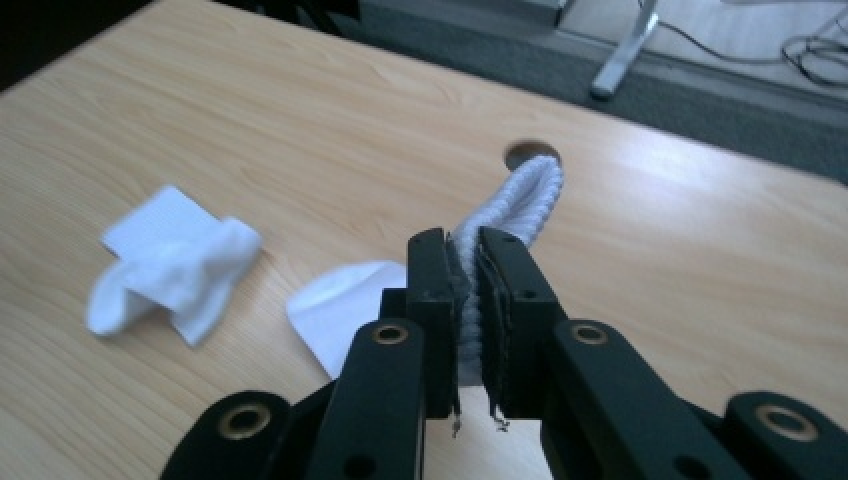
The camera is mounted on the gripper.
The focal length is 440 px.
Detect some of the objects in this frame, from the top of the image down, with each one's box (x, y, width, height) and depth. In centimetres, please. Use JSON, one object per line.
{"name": "metal table leg", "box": [590, 0, 68, 100], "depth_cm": 134.5}
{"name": "black cable", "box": [658, 8, 190, 80], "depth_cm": 138.4}

